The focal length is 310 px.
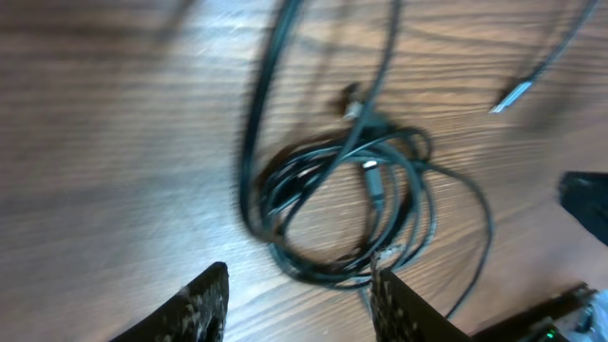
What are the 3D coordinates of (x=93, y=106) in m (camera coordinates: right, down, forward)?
(-0.090, -0.028, 0.130)

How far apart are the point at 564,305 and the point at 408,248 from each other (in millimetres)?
386

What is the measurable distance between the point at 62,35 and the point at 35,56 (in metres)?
0.013

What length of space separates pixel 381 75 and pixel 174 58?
0.367 feet

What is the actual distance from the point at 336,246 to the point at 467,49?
159mm

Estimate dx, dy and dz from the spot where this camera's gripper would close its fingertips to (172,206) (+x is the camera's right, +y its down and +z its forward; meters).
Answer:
(-0.069, -0.015, 0.068)

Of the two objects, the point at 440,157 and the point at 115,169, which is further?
the point at 440,157

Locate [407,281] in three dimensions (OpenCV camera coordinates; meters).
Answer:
(0.094, 0.102, 0.284)

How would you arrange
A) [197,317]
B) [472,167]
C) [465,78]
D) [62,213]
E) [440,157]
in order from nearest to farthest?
[197,317] < [62,213] < [465,78] < [440,157] < [472,167]

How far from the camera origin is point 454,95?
0.688 ft

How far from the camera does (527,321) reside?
43.0 centimetres

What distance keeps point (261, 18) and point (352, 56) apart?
0.054m

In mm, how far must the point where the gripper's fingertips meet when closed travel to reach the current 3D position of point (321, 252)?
131

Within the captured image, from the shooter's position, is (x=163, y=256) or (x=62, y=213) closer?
(x=62, y=213)

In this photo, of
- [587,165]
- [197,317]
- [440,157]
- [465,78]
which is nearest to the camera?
[197,317]

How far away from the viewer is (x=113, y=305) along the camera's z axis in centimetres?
17.4

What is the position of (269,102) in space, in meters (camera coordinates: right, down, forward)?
(-0.018, -0.036, 0.160)

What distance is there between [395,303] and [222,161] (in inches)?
4.63

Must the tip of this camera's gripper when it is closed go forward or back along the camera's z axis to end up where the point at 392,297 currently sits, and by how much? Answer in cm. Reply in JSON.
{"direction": "back", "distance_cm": 2.1}

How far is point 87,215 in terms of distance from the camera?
14.8cm

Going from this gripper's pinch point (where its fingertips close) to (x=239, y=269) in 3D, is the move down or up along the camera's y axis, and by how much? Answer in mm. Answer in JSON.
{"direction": "down", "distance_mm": 29}

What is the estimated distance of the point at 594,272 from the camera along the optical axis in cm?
48.3

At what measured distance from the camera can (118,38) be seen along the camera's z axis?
0.406 ft

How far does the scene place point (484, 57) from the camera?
0.675 feet

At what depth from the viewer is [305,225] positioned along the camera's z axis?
0.206m

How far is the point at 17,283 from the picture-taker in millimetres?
149

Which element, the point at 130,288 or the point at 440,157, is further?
the point at 440,157
